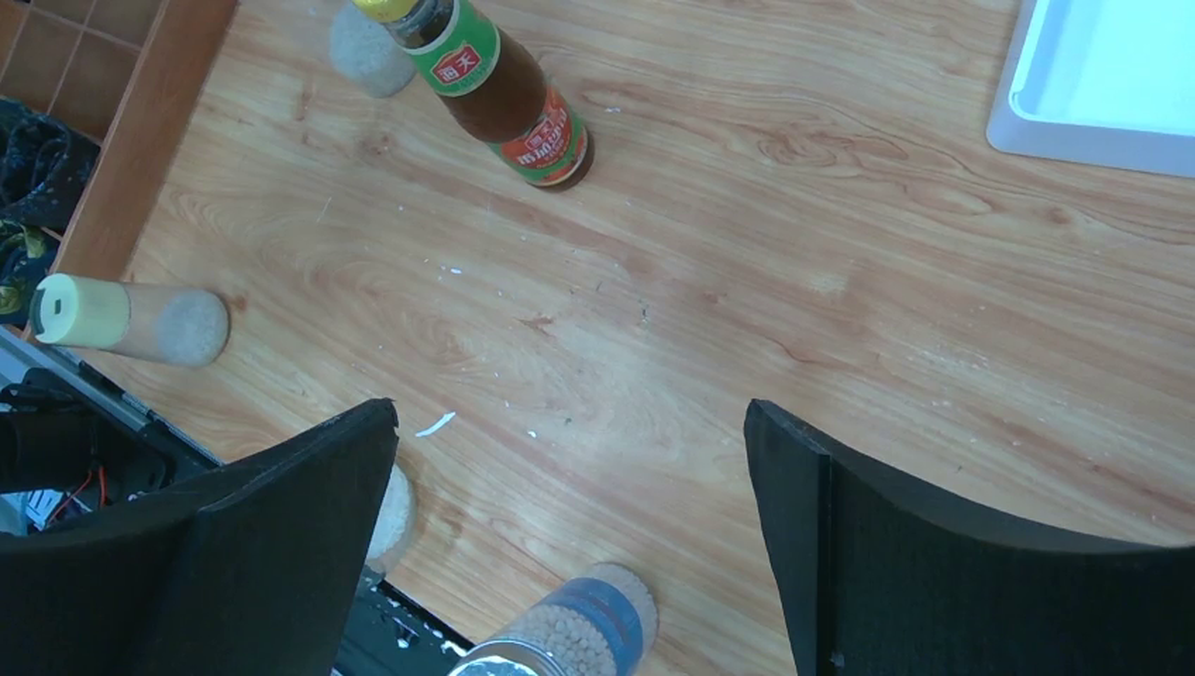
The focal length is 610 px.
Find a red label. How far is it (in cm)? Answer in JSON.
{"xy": [458, 62], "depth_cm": 27.0}
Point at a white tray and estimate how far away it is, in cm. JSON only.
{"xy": [1092, 106], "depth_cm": 31.1}
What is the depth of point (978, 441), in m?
0.31
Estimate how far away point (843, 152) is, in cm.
35.0
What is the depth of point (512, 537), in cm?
38.5
